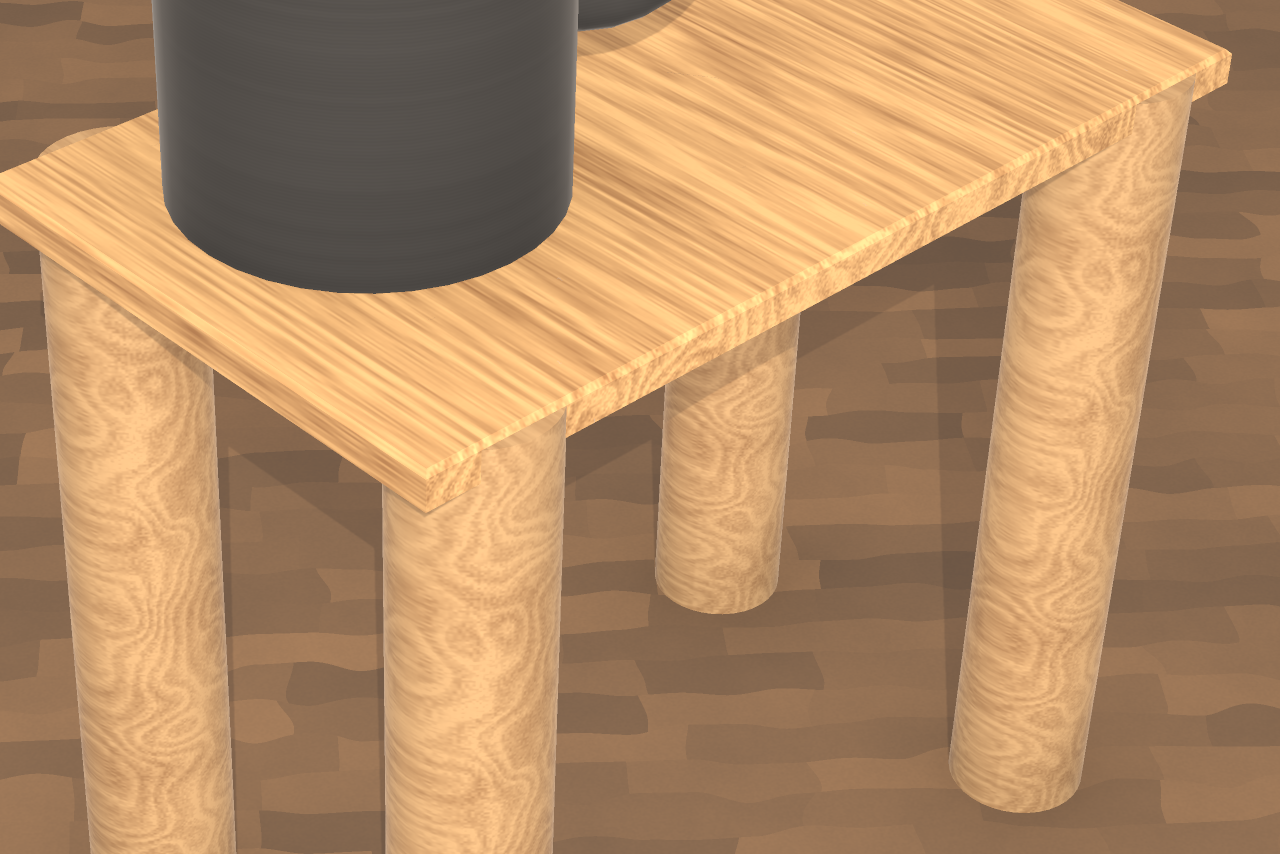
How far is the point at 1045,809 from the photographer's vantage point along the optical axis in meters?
0.644

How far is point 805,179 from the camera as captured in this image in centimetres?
51.9

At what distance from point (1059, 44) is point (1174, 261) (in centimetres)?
26.9

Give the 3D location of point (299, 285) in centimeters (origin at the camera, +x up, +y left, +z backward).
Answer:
(2.2, 5.3, -48.5)

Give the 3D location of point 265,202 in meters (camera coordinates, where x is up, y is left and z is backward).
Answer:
(0.035, 0.058, -0.479)

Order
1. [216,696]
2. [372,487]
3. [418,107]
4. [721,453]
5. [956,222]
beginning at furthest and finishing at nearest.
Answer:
[372,487] → [721,453] → [216,696] → [956,222] → [418,107]

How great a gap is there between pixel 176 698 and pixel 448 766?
9.2 centimetres

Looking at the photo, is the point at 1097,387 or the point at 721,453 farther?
the point at 721,453

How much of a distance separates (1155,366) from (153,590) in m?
0.318

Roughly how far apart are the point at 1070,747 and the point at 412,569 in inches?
8.30

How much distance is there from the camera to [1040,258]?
570 mm

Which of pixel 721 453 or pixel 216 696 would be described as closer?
pixel 216 696

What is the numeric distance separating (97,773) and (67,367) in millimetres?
92

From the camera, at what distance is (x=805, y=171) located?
521mm

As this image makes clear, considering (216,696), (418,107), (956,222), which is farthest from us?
(216,696)

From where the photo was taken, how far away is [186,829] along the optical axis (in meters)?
0.584

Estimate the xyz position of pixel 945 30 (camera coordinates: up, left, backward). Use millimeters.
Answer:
(72, -55, -563)

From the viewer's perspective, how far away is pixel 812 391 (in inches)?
30.10

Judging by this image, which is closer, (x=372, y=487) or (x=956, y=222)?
(x=956, y=222)

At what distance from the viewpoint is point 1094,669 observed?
2.064 ft

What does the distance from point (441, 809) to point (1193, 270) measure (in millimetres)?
380

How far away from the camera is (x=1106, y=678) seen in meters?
0.680

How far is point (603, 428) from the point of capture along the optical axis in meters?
0.748
